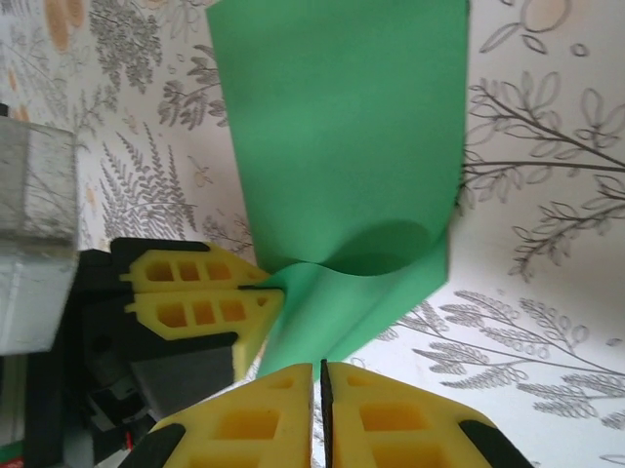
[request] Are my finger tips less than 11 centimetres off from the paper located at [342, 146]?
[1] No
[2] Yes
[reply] [2] Yes
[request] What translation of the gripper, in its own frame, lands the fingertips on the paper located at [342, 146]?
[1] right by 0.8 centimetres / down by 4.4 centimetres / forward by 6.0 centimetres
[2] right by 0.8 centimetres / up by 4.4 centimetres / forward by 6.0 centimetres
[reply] [2] right by 0.8 centimetres / up by 4.4 centimetres / forward by 6.0 centimetres
